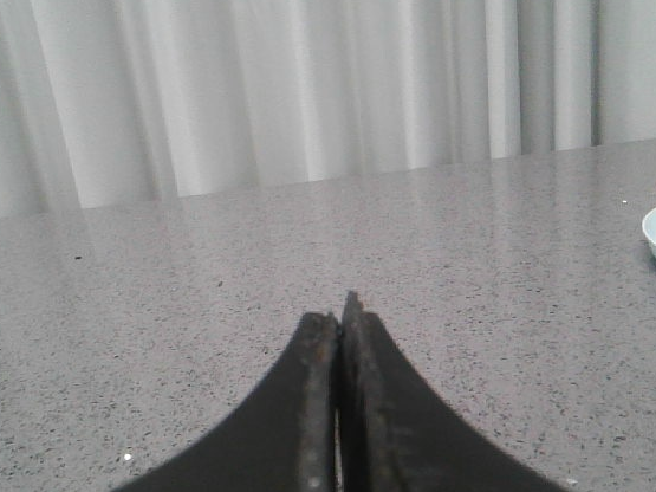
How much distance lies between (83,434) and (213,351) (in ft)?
0.278

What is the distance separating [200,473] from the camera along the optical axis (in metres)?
0.064

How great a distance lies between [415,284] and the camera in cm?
41.0

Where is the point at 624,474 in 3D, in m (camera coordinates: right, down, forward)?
(0.113, 0.087, 0.224)

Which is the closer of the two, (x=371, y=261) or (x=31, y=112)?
(x=371, y=261)

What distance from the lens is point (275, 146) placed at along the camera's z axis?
752 millimetres

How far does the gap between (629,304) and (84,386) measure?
32.1 cm

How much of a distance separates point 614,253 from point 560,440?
0.214 meters

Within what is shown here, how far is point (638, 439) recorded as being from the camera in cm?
24.0

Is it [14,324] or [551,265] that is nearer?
[551,265]

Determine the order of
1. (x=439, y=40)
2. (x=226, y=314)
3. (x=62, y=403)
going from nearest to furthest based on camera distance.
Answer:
(x=62, y=403), (x=226, y=314), (x=439, y=40)

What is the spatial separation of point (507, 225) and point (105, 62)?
51.8 cm

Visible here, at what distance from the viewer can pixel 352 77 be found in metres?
0.731

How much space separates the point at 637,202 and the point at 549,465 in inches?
14.11

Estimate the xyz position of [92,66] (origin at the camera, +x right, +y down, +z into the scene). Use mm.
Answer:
(-285, -217, 707)

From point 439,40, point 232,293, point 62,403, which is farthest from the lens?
point 439,40

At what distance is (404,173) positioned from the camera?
0.738m

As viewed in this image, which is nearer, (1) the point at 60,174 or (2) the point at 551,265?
(2) the point at 551,265

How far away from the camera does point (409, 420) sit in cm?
7.8

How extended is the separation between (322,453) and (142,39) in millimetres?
722

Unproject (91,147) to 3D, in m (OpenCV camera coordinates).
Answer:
(-0.298, -0.125, 0.739)

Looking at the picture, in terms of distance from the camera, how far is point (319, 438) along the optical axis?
0.074 meters

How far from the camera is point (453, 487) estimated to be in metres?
0.063
